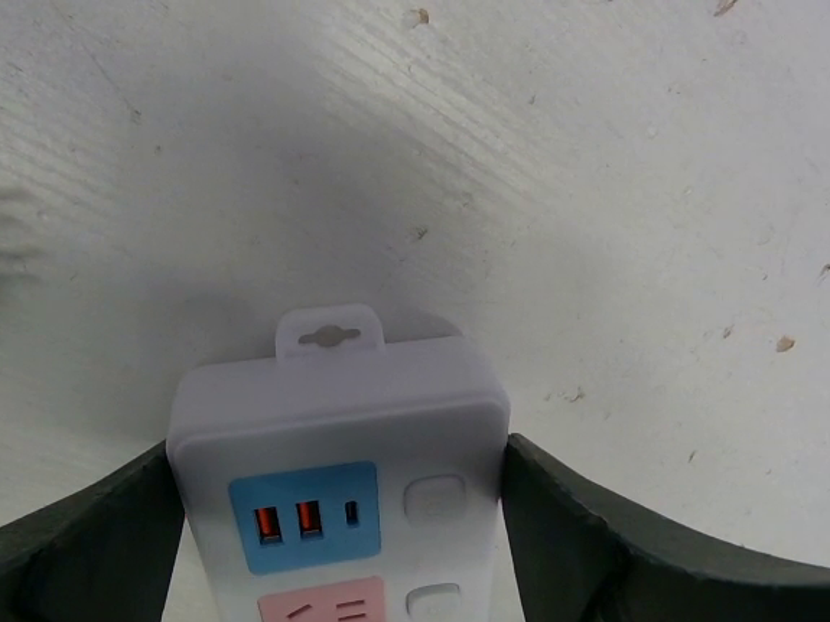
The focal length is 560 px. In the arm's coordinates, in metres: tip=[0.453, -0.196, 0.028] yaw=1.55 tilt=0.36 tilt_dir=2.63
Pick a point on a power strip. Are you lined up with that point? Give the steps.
Power strip: pixel (335, 462)
Where the gripper would land: (347, 444)
Error right in the picture ≈ -0.005 m
Error up in the picture ≈ 0.011 m (measured parallel to the ground, though from here the point appears below the landing spot)
Picture right, in the arm's axes = (cos(yaw), sin(yaw)) = (cos(1.55), sin(1.55)) = (0.021, 1.000)
Picture up, in the arm's axes = (-sin(yaw), cos(yaw)) = (-1.000, 0.021)
Move = error right × picture right + error up × picture up = -0.005 × (0.021, 1.000) + 0.011 × (-1.000, 0.021) = (-0.011, -0.005) m
Target = tip + move = (0.453, -0.196) + (-0.011, -0.005) = (0.442, -0.201) m
Length of the move = √((-0.011)² + (-0.005)²) = 0.012 m
Lined up (within 0.02 m)? 0.012 < 0.02, so yes
